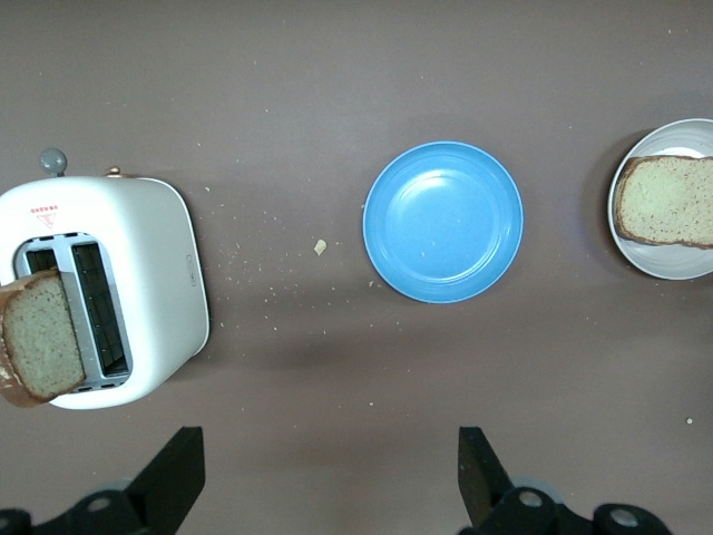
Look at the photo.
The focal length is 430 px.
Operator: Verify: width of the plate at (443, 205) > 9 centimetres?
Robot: yes
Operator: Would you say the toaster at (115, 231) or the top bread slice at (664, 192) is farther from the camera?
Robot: the top bread slice
